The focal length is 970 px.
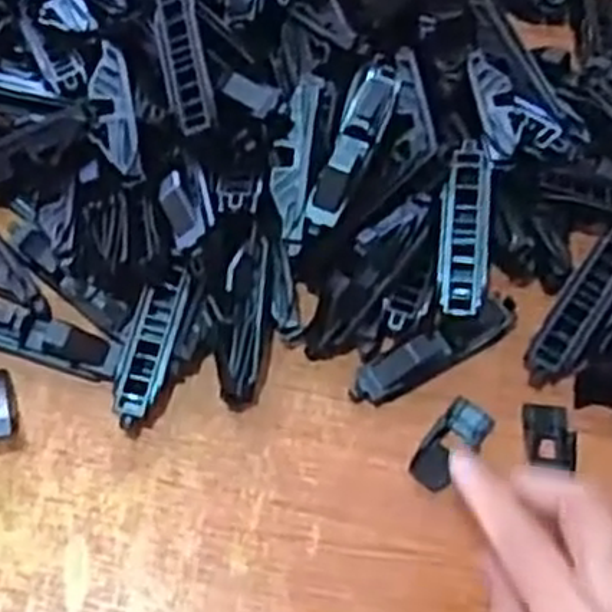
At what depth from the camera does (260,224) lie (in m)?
0.422

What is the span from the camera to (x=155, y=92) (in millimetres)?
426

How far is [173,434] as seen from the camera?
41.2 cm

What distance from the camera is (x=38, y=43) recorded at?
45.9 cm

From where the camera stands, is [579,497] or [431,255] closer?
[579,497]

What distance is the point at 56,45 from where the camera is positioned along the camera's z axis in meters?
0.451

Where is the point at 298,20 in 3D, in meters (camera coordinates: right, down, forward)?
(-0.004, -0.137, 0.458)

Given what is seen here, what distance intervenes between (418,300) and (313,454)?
7.9 centimetres

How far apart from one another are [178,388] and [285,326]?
0.054 metres

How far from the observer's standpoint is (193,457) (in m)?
0.408

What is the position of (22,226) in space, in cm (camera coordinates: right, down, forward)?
(-13.3, -3.7, 44.2)

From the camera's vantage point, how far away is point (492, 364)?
43.8 cm

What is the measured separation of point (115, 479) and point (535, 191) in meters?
0.225

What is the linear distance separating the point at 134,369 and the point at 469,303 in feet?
0.472

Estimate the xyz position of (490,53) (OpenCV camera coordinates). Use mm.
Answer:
(89, -123, 477)

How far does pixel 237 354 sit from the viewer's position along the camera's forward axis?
0.410 meters

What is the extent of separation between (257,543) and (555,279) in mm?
176

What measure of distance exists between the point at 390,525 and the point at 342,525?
0.019 metres

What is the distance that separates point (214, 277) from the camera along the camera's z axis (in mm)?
420
